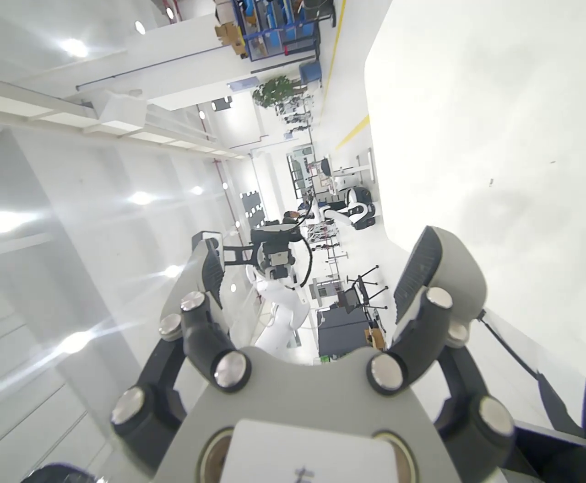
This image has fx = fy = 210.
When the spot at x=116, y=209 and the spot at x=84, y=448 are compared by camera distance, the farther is the spot at x=116, y=209.
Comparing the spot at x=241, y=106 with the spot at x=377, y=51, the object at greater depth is the spot at x=241, y=106.
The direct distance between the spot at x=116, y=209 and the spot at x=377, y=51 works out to 5.6m.
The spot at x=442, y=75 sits 0.3m from the camera.
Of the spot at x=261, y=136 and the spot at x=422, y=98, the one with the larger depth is the spot at x=261, y=136.
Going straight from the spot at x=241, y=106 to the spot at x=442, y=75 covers 7.4m.
